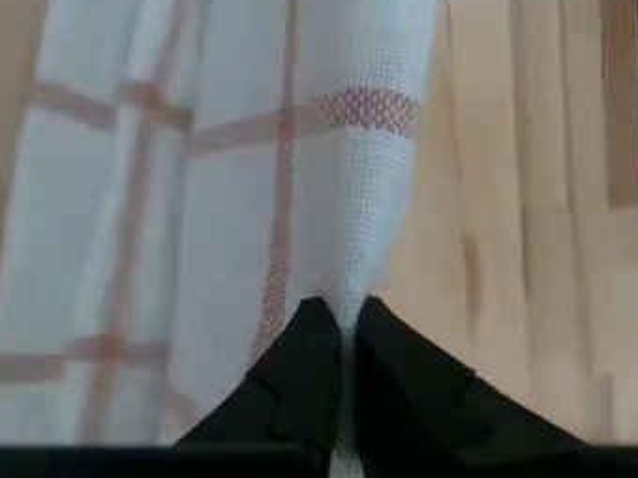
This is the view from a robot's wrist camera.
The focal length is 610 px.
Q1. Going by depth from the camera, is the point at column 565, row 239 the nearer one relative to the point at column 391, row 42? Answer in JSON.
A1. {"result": false}

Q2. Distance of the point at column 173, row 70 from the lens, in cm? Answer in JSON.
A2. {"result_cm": 16.4}

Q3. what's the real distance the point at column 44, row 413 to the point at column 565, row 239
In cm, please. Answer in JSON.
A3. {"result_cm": 25.8}

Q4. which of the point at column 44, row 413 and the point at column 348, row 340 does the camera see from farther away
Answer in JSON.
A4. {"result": "point at column 44, row 413"}

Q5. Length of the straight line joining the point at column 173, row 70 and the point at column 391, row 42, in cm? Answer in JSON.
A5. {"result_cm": 7.8}

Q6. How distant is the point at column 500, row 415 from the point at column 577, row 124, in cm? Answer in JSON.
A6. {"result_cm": 28.8}

